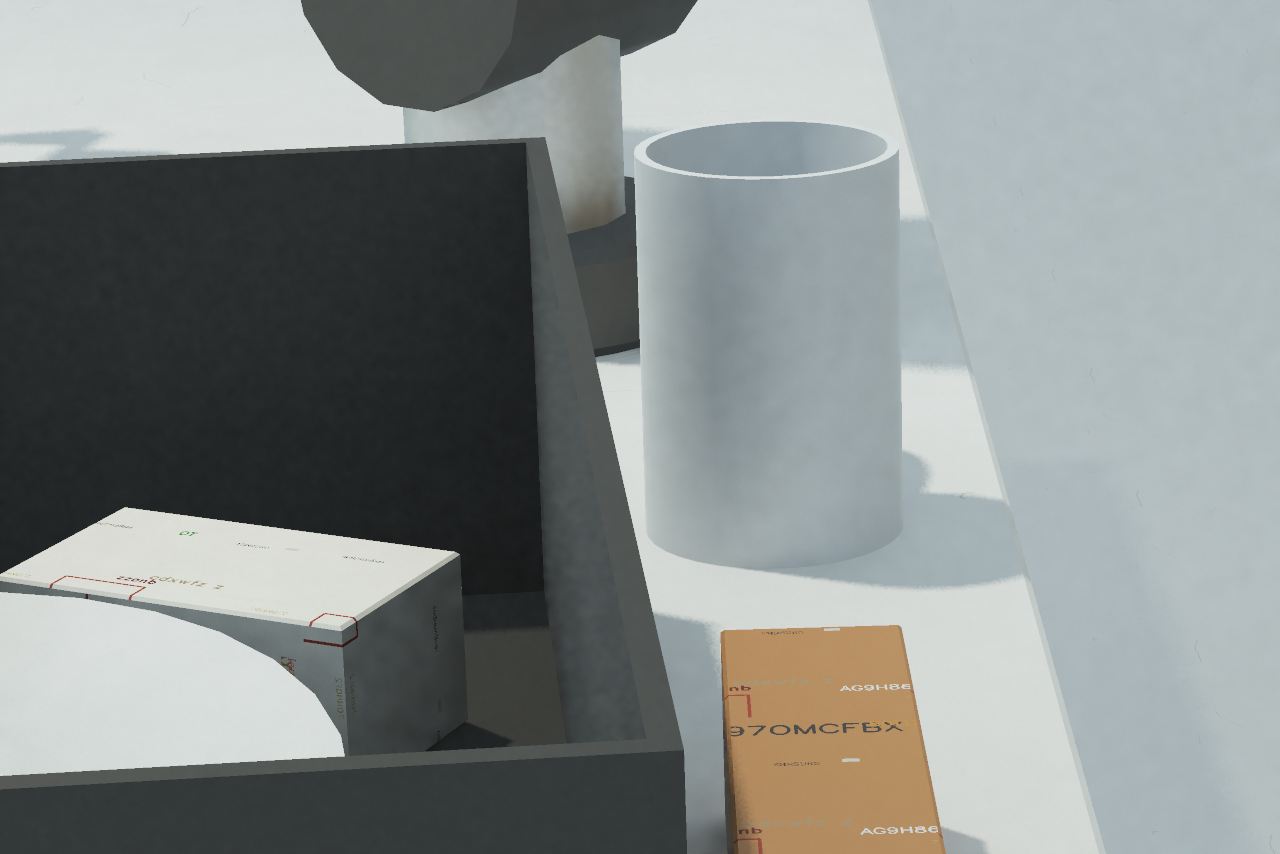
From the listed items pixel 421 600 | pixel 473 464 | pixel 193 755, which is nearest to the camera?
pixel 193 755

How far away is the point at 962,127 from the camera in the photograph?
4242mm

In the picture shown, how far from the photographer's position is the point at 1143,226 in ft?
12.401

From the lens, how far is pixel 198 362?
91.3 cm

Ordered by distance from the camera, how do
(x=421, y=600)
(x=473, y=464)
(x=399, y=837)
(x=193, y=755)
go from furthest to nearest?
1. (x=473, y=464)
2. (x=421, y=600)
3. (x=193, y=755)
4. (x=399, y=837)

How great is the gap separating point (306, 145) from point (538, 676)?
60.3 cm

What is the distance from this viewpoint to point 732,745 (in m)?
0.727

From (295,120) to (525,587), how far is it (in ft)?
1.937

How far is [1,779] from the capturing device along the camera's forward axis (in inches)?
20.66

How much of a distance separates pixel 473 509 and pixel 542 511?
0.020 m

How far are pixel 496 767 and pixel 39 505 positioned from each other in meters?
0.417

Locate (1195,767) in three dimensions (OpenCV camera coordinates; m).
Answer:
(0.365, 0.224, 2.418)

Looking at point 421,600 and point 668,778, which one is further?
point 421,600

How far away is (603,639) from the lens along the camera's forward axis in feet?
2.110

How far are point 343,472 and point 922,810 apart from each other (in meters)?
0.271

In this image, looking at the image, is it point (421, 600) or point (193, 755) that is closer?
point (193, 755)

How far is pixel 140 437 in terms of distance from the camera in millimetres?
918

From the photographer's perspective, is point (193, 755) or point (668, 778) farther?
point (193, 755)

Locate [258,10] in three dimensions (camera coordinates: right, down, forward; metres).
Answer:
(-0.179, -0.195, 1.724)

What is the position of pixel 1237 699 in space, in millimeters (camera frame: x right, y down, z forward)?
(411, 187, 2530)

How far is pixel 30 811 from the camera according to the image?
52.3 cm

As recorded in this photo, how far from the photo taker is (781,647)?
778mm

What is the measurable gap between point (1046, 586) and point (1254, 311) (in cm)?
78.8
